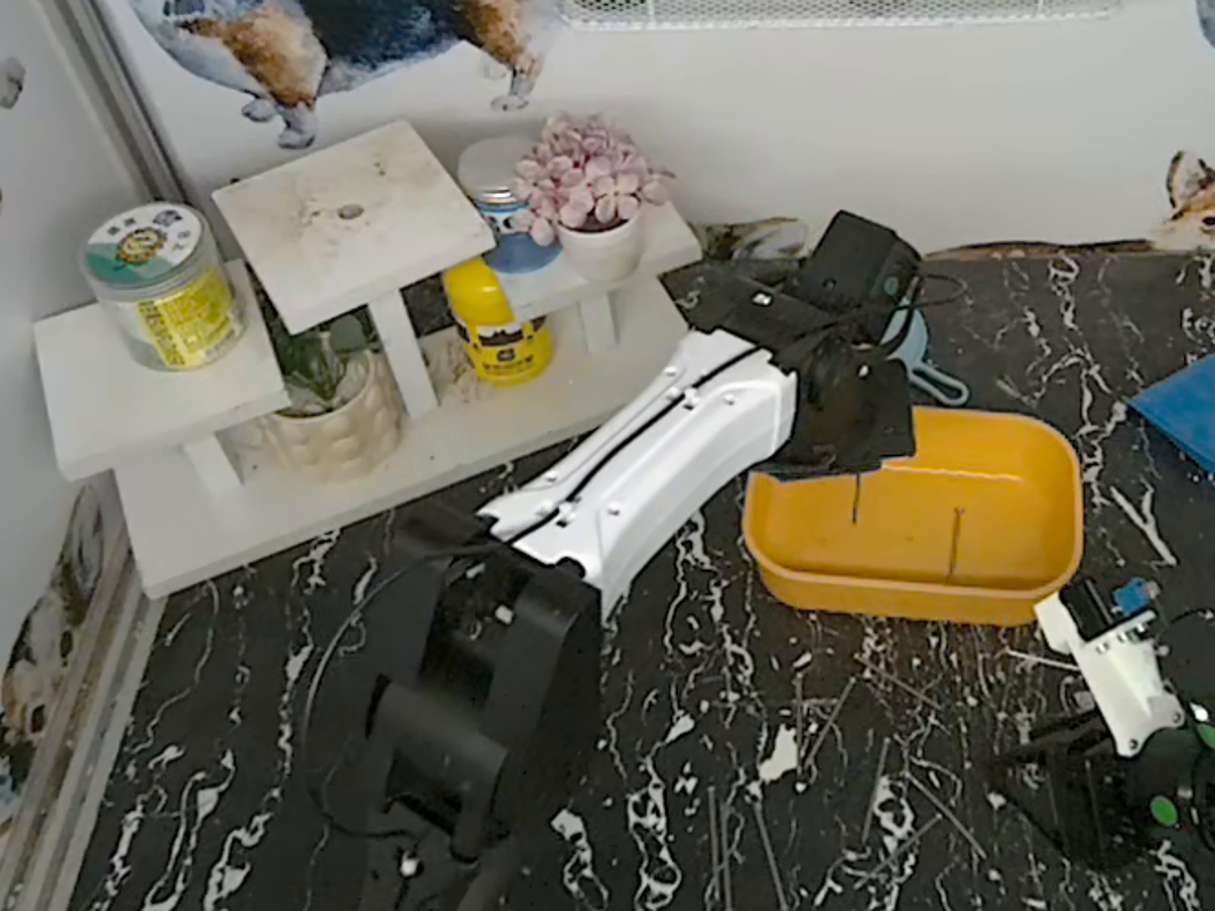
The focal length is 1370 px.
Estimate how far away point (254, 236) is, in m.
0.951
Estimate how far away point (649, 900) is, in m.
0.875
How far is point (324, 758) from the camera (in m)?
0.942
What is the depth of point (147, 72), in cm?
110.4
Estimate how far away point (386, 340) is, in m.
1.049
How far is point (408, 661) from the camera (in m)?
0.577
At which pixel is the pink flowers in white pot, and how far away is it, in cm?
(581, 188), 92.9 cm
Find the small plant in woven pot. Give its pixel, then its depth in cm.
(338, 422), 102.3 cm
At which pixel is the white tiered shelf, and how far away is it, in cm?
(366, 358), 105.3 cm
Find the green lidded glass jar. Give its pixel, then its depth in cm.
(178, 309), 91.5 cm
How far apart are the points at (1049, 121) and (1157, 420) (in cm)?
27.8
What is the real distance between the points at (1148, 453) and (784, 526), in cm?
30.2
